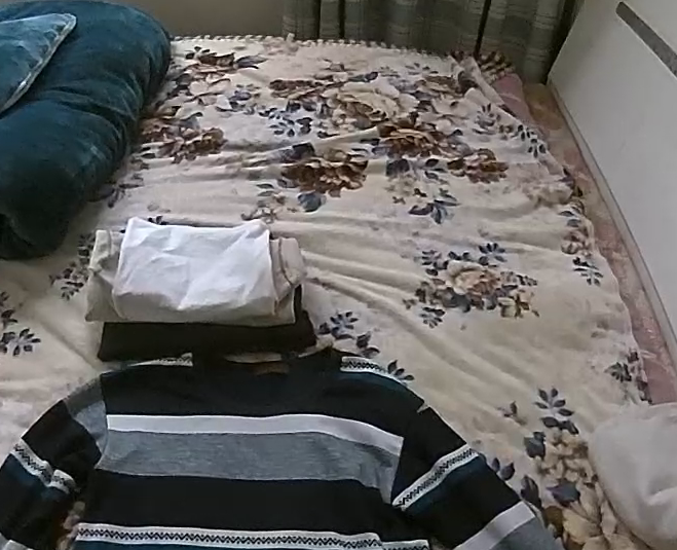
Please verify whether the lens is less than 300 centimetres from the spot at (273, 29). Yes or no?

yes

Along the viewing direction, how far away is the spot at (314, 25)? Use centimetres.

about 208.8 centimetres

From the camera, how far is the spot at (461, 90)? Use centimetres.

about 177.3 centimetres

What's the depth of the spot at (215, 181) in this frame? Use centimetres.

about 137.6 centimetres

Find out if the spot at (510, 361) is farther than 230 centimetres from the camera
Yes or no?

no

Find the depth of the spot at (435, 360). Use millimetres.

about 1062 millimetres

